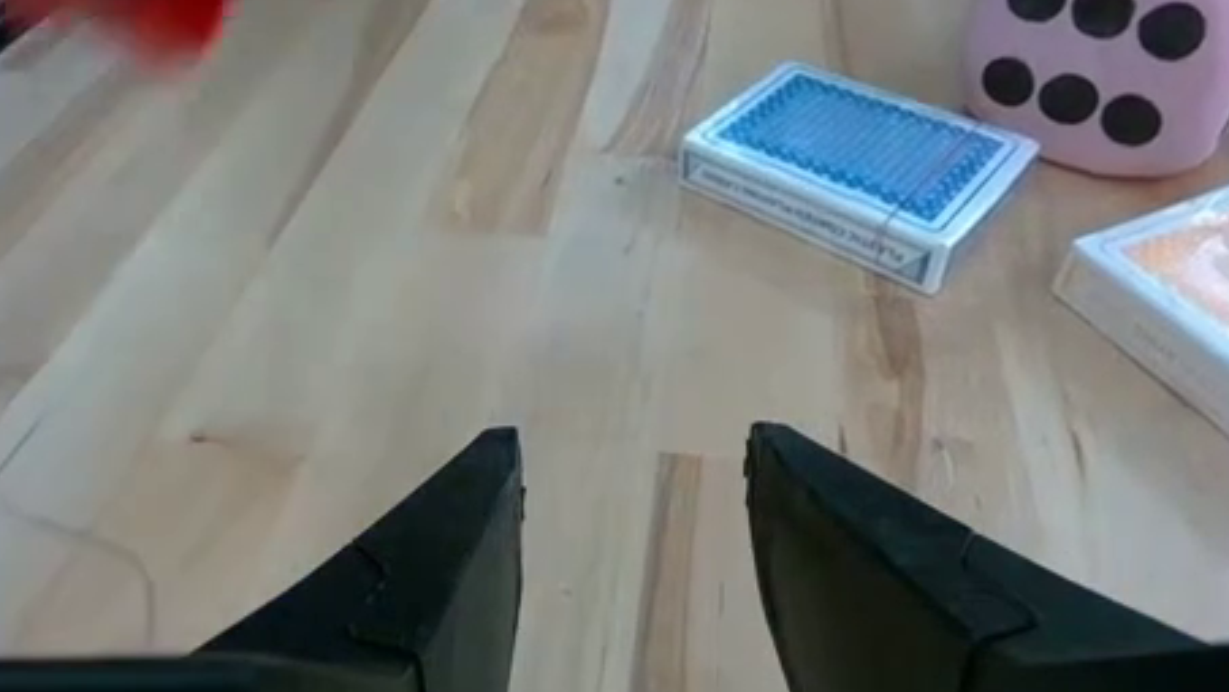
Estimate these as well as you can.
Q1. teleop here, will the flat blue card box fit between the pads at 5 cm open? Return a boolean.
A1. false

Q2. Could you tell me how far apart the pink dotted die at pixel [1148, 6] and the flat blue card box at pixel [858, 166] really are?
A2. 8.9 cm

Q3. Looking at this photo, what's the depth of the pink dotted die?
A3. 24.7 cm

Q4. From the camera, how far is the flat blue card box?
A4. 26.7 cm

